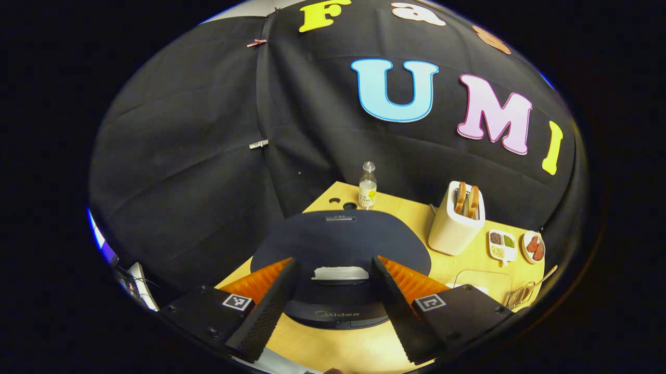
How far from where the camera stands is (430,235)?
43.3 centimetres

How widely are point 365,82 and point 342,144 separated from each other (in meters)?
0.32

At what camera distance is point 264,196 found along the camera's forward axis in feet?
2.91

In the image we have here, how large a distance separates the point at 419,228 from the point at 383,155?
34.2 centimetres

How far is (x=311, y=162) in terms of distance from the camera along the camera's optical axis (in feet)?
2.64

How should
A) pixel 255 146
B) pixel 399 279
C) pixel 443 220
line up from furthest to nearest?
pixel 255 146, pixel 443 220, pixel 399 279

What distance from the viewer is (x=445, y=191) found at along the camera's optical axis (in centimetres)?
56.6

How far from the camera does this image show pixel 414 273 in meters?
0.11

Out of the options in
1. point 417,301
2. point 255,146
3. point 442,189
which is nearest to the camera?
point 417,301

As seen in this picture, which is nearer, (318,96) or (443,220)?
(443,220)

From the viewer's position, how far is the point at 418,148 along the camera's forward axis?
546mm

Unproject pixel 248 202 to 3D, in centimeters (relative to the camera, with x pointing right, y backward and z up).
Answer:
(-45.6, -81.0, -7.9)

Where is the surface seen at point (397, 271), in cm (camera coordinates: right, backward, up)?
(5.4, -11.8, -7.9)

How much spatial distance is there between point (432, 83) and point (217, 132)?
888 millimetres

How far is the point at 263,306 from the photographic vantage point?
67 mm

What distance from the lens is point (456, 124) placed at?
0.42 m

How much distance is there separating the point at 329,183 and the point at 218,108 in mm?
699

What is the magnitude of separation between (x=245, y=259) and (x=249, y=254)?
0.174 ft

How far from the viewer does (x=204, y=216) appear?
0.60m

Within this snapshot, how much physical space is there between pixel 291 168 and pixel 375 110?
0.54m

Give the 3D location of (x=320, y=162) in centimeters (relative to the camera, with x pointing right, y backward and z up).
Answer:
(-6.3, -78.9, 15.1)

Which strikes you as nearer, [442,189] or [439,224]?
[439,224]

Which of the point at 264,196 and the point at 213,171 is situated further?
the point at 264,196
